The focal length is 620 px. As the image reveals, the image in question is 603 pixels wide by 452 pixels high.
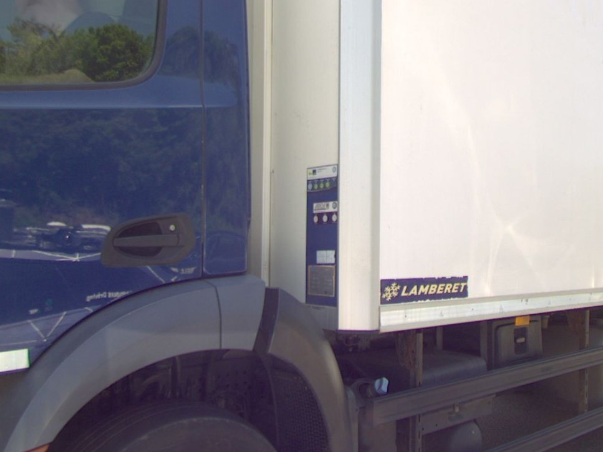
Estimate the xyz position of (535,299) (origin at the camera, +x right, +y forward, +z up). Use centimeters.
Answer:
(117, 306, -35)

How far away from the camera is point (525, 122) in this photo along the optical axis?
3.13 metres

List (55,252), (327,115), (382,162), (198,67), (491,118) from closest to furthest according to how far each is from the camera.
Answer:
(55,252) → (198,67) → (382,162) → (327,115) → (491,118)

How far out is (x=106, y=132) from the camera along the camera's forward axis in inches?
71.5

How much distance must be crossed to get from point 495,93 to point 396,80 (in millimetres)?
737

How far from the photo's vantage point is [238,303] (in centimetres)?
282

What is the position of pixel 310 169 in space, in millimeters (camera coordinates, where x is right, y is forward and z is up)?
(44, 2800, 244)

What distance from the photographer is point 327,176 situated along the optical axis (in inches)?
104

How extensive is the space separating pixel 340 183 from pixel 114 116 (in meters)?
1.04

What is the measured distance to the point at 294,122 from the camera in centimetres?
284

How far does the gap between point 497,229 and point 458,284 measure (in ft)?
1.40

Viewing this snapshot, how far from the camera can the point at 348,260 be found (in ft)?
8.23

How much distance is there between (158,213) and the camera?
193cm

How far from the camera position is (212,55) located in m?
2.10

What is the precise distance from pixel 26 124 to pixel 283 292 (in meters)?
1.41

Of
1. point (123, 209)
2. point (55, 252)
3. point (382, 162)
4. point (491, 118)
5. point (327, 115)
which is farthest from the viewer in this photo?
point (491, 118)

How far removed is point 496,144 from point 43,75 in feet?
6.60

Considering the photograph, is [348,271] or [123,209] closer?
[123,209]

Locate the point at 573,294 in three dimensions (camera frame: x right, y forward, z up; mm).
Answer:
(1479, 3328, -358)

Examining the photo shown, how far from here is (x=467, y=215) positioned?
9.15ft

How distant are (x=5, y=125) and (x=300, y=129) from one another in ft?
4.58

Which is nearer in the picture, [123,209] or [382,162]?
[123,209]

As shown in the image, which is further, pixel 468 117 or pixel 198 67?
pixel 468 117
